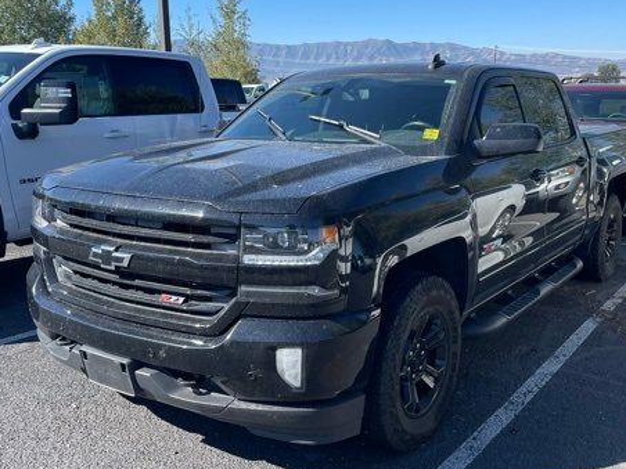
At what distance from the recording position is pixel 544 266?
474 cm

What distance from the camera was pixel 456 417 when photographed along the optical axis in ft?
11.7

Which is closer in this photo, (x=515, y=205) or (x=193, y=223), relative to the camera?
(x=193, y=223)

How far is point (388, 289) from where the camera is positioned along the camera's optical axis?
9.78 feet

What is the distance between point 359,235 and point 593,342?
114 inches

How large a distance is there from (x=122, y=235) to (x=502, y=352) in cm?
282

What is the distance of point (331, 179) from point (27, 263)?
16.0ft

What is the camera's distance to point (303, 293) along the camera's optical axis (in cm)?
249

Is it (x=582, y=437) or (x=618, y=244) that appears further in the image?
(x=618, y=244)

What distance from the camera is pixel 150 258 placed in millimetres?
2711

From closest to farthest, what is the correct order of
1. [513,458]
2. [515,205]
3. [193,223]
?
[193,223] < [513,458] < [515,205]

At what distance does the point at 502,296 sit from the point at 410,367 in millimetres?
1582

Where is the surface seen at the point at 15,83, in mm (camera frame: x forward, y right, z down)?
(5171, -2374, -1211)

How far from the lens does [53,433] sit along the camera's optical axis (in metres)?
3.41

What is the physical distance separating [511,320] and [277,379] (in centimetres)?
197

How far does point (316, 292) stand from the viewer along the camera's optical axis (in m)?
2.49

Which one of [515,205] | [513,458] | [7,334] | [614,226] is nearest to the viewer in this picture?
[513,458]

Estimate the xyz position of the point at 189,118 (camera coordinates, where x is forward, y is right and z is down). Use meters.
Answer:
(6.57, -1.27, -1.20)

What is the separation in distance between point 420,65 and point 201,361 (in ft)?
8.16

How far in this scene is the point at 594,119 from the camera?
9034 mm

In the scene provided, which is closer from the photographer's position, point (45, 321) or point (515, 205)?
point (45, 321)

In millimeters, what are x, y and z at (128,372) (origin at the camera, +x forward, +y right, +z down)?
(2766, -783, 587)

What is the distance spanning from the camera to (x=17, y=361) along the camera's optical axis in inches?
168
